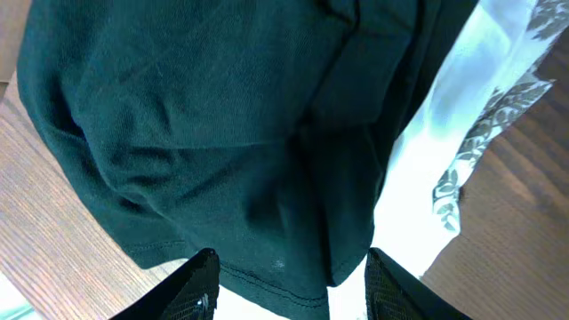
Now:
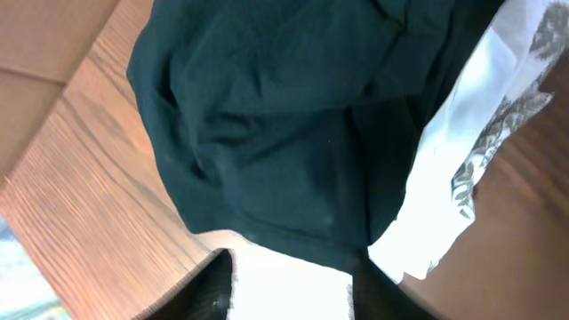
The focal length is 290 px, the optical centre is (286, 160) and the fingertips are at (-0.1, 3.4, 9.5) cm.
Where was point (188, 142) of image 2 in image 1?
[103, 180]
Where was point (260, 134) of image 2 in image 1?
[184, 170]
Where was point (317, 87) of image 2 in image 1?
[237, 120]
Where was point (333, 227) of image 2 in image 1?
[286, 274]
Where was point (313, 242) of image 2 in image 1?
[265, 287]
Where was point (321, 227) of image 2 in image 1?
[273, 271]
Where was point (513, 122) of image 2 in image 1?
[505, 118]
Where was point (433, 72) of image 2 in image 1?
[398, 81]
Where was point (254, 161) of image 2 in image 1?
[182, 202]
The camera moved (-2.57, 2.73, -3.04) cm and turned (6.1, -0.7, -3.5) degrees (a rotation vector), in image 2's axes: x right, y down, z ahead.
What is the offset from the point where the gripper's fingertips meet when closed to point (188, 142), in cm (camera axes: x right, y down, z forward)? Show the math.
Same point in image 1: (103, 180)
Lens distortion: small
Corrected for the turn = (103, 180) rotated by (-6.1, 0.7, 3.5) degrees = (104, 200)
Disparity in x = 104 - 188 = -84 px
Pixels from centre = 104 - 286 = -182 px
Depth = (focal length · move right - pixels from centre · move ahead) / disparity = (290 · (-2.57) - (-182) · (-3.04)) / (-84) = (-745.3 - 553.28) / (-84) = -1298.58 / (-84) = 15.5 cm
Right of the camera = (x - centre x) · depth / focal length = (188 - 286) · 15.5 / 290 = -5.2 cm
Down from the camera = (y - centre y) · depth / focal length = (142 - 160) · 15.5 / 290 = -1.0 cm
Offset = (right, down, depth) - fingertips = (-5.2, -1.0, 15.5) - (-0.1, 3.4, 9.5) = (-5.1, -4.4, 6.0) cm
If I closed now, would that point be between the fingertips? no
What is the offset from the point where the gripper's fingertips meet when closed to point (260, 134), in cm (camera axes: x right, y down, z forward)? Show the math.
Same point in image 1: (184, 170)
Lens distortion: small
Corrected for the turn = (184, 170) rotated by (-6.1, 0.7, 3.5) degrees = (186, 195)
Disparity in x = 186 - 260 = -74 px
Pixels from centre = 186 - 286 = -100 px
Depth = (focal length · move right - pixels from centre · move ahead) / disparity = (290 · (-2.57) - (-100) · (-3.04)) / (-74) = (-745.3 - 304) / (-74) = -1049.3 / (-74) = 14.2 cm
Right of the camera = (x - centre x) · depth / focal length = (260 - 286) · 14.2 / 290 = -1.3 cm
Down from the camera = (y - centre y) · depth / focal length = (134 - 160) · 14.2 / 290 = -1.3 cm
Offset = (right, down, depth) - fingertips = (-1.3, -1.3, 14.2) - (-0.1, 3.4, 9.5) = (-1.2, -4.7, 4.7) cm
If I closed now, would that point be between the fingertips? no
